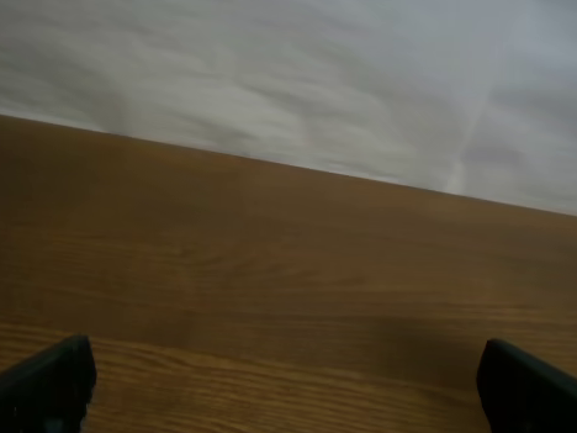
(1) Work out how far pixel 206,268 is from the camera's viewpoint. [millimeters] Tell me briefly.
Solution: Measured from the camera, pixel 206,268 is 391 mm away.
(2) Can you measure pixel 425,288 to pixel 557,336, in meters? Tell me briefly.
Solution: distance from pixel 425,288 to pixel 557,336 is roughly 0.132 m
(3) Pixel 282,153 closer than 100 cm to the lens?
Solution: yes
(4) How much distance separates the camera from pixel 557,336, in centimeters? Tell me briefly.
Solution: Measured from the camera, pixel 557,336 is 40.0 cm away.
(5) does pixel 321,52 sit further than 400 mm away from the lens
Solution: yes
